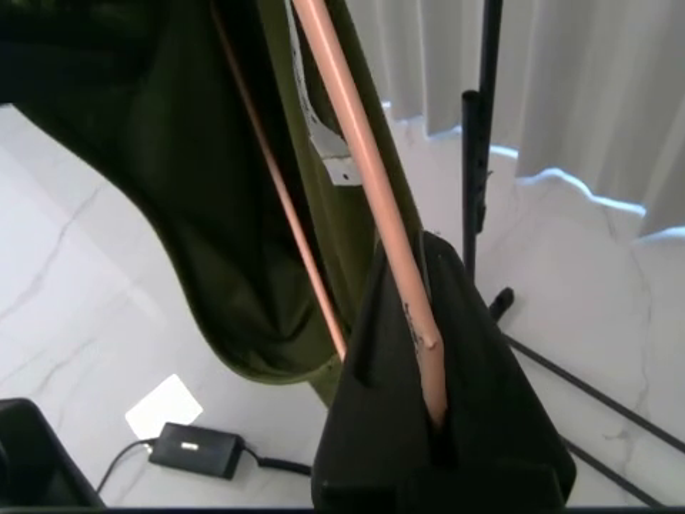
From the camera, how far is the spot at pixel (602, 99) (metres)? 1.16
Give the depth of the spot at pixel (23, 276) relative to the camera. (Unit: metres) 1.59
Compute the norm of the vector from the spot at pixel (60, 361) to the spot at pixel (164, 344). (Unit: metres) 0.30
